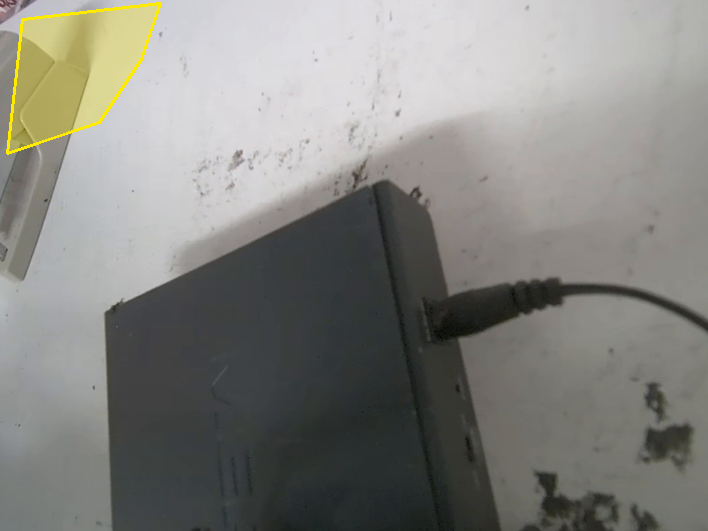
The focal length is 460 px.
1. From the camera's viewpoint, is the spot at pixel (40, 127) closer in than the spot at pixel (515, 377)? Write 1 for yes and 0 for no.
0
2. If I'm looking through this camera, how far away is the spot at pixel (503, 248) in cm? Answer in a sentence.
Its depth is about 10.8 centimetres.
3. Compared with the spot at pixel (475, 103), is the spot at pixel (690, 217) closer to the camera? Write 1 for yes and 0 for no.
1
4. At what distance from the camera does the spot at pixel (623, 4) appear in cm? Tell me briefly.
About 10.4 centimetres from the camera.
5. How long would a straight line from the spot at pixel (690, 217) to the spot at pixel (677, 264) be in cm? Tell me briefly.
About 0.9 centimetres apart.
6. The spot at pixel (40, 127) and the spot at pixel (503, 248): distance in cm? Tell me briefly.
21.8 centimetres or so.
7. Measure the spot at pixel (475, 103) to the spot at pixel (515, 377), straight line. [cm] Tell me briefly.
~6.5 centimetres
